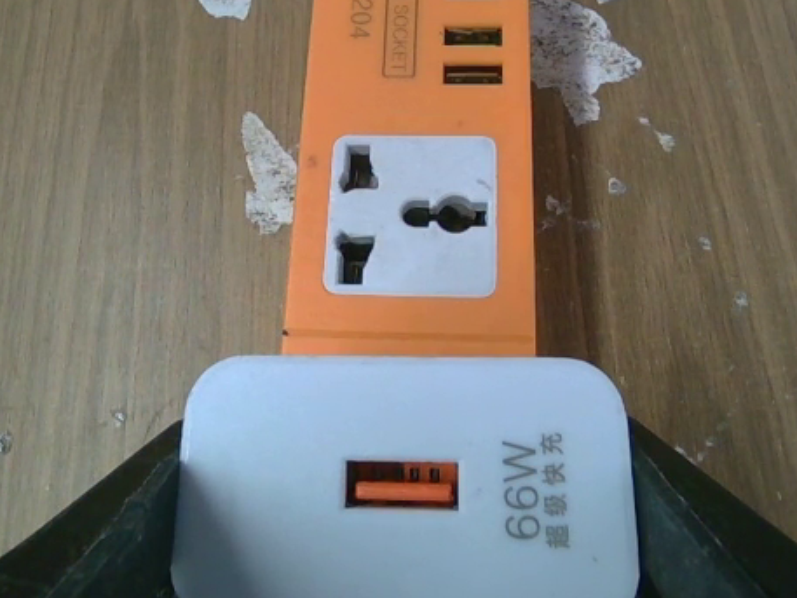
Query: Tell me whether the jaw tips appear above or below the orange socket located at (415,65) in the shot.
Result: Below.
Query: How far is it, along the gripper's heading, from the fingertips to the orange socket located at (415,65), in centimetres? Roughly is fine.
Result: 8 cm.
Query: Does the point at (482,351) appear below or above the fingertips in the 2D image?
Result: Above.
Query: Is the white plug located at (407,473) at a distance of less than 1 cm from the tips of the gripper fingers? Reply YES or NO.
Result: NO.
